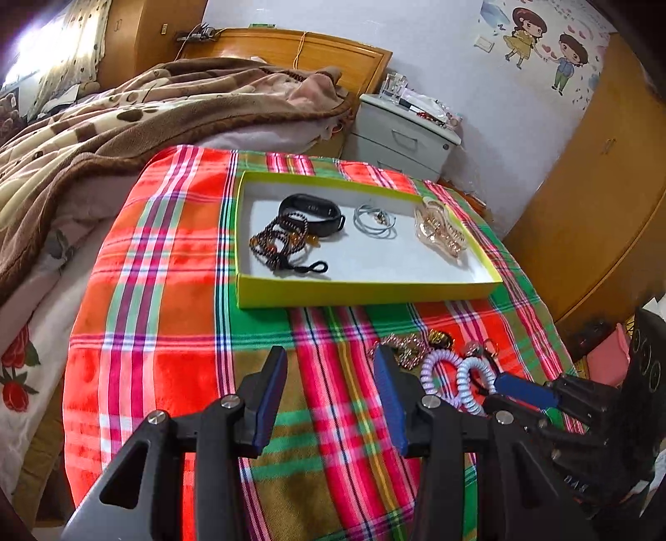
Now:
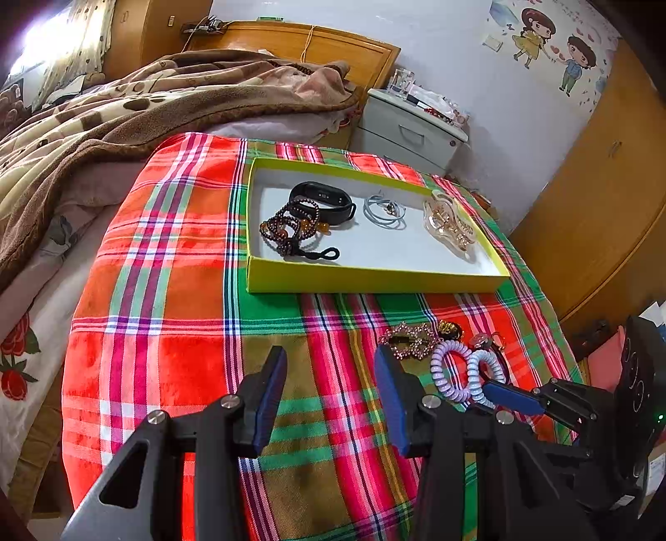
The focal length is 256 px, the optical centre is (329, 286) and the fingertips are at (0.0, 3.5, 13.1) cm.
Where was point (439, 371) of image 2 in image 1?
[429, 381]
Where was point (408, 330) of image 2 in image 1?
[397, 341]
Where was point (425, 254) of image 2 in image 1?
[415, 263]
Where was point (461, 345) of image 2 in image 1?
[452, 353]
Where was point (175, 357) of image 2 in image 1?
[169, 372]
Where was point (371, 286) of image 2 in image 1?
[361, 298]
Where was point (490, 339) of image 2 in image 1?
[483, 346]
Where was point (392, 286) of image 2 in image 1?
[381, 297]
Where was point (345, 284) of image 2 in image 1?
[334, 297]
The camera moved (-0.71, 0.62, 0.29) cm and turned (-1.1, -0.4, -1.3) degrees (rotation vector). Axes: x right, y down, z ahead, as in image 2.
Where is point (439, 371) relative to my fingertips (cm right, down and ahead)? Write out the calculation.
Match in image 1: (429, 381)
Lens distortion: too large to triangulate
Depth ≈ 17.0 cm
Right of the camera ≈ 8.2 cm
Down from the camera ≈ 6.3 cm
Offset = (right, down, depth) − fingertips = (8.2, 6.3, 17.0) − (0.0, 3.5, 13.1) = (8.2, 2.8, 3.9) cm
Between the fingers? no
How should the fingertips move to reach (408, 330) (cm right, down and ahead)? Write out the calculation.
Match in image 1: (397, 341)
Lens distortion: small
Corrected for the turn = (397, 341) rotated by (1.1, 0.4, 1.3) degrees = (397, 338)
Parallax in x = 397 − 408 = -11 px
Pixels from centre = 397 − 329 = 68 px
Depth = (focal length × move right − pixels from centre × move ahead) / parallax = (256 × (-0.71) − 68 × 0.29) / (-11) = (-181.76 − 19.72) / (-11) = -201.48 / (-11) = 18.3 cm
Right of the camera ≈ 5.9 cm
Down from the camera ≈ 3.3 cm
Offset = (right, down, depth) − fingertips = (5.9, 3.3, 18.3) − (0.0, 3.5, 13.1) = (5.9, -0.2, 5.2) cm
Between the fingers? no
